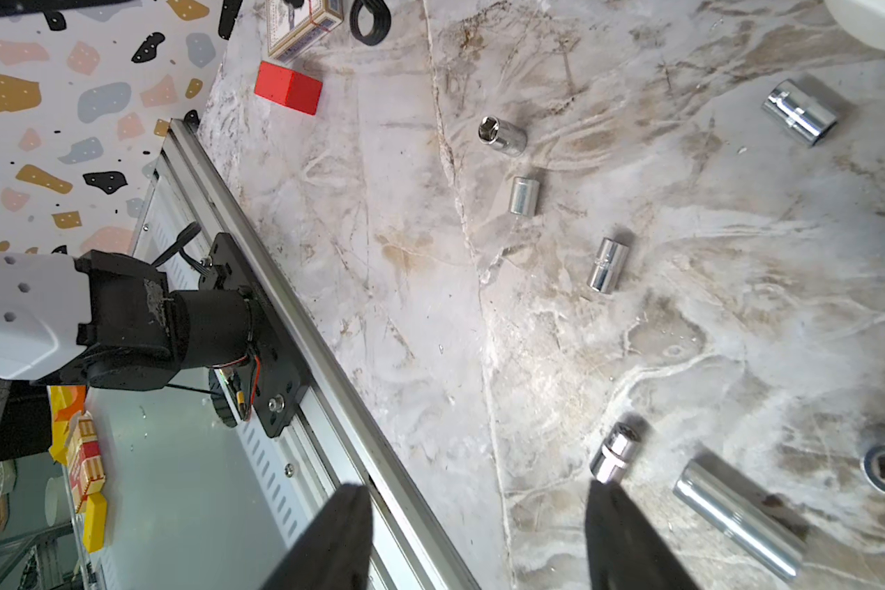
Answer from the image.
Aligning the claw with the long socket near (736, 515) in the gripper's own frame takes 4.0 inches right and 3.6 inches down.
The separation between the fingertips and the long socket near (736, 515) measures 5.9 inches.
